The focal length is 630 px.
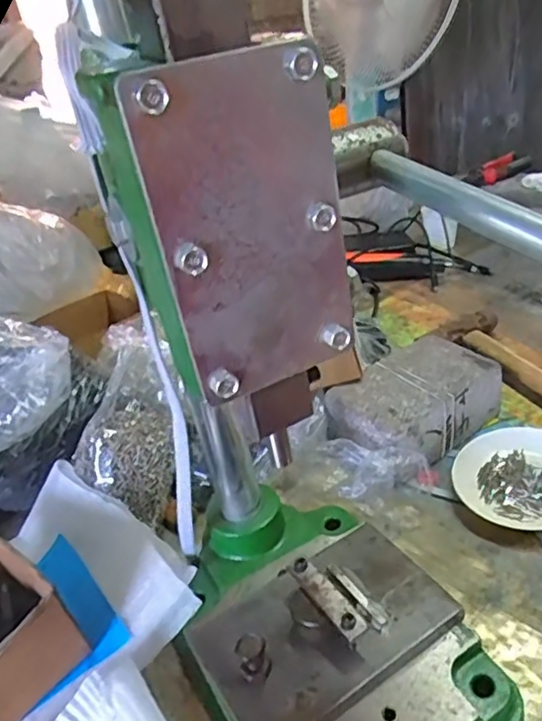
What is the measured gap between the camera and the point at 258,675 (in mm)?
369

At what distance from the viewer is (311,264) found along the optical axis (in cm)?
25.9

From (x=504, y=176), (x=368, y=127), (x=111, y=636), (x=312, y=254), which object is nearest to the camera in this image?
(x=312, y=254)

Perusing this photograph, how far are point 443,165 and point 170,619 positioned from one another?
71.84 inches

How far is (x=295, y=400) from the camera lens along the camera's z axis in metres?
0.294

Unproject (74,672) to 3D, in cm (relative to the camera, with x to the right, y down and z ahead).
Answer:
(-13.4, 21.4, 43.8)

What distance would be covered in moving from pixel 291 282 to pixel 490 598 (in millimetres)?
314

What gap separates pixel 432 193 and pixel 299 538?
0.313 meters

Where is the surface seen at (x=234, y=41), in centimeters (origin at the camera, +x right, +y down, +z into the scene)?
(-1.2, -10.7, 21.5)

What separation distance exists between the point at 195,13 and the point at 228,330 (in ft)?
0.365

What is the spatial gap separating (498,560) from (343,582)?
0.464 ft

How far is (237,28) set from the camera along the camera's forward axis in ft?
0.702

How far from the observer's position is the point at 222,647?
1.296ft

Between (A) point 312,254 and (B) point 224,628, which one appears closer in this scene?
(A) point 312,254

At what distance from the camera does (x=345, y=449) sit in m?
0.546

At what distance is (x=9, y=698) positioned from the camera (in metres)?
0.410

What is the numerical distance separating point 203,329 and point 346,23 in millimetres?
1200

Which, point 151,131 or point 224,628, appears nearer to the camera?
point 151,131

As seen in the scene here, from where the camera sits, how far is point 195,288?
0.242 meters

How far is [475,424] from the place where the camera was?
0.580 meters

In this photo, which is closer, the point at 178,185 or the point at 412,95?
the point at 178,185

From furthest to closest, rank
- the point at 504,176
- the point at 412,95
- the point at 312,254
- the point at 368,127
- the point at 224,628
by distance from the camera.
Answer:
the point at 412,95 → the point at 504,176 → the point at 224,628 → the point at 368,127 → the point at 312,254

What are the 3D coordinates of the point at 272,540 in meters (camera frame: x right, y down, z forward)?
(0.001, 0.141, 0.487)
